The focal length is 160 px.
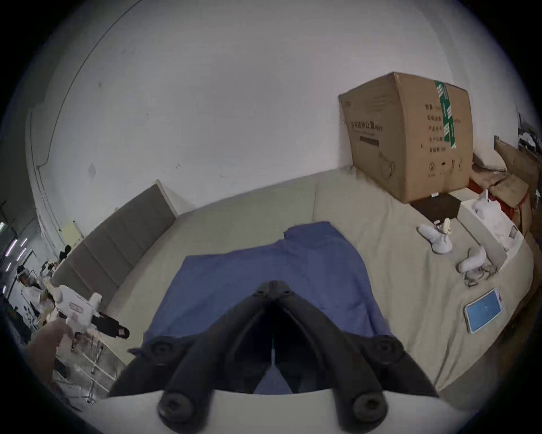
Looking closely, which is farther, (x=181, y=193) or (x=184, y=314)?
(x=181, y=193)

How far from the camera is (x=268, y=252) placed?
52.4 cm

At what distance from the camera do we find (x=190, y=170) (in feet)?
3.63

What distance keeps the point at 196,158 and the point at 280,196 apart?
27.57 inches

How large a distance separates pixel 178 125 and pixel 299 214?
105.8 cm

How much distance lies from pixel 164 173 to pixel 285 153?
991 millimetres

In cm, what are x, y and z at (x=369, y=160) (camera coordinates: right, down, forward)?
(52.8, -30.5, 72.1)

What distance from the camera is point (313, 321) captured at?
0.211 feet

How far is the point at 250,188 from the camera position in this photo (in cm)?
115.7

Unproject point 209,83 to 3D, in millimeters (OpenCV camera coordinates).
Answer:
(-408, -888, 765)

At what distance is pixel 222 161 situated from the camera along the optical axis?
106.5 centimetres

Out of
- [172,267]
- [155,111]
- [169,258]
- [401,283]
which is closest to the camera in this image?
[401,283]

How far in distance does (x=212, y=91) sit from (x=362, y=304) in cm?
128.2

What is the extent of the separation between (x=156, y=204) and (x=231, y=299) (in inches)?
43.82

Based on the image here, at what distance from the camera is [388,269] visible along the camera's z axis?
31.4 centimetres

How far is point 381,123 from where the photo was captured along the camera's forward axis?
1.573 ft

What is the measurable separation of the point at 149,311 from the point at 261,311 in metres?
0.63

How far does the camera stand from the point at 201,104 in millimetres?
845

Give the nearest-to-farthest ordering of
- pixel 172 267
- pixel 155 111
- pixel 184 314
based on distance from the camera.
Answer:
pixel 184 314 < pixel 172 267 < pixel 155 111

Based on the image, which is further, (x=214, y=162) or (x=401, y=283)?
(x=214, y=162)

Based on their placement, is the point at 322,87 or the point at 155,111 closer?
the point at 322,87

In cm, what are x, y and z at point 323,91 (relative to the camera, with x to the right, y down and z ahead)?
(33.1, -79.3, 77.2)

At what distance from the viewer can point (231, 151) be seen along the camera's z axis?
3.365 feet
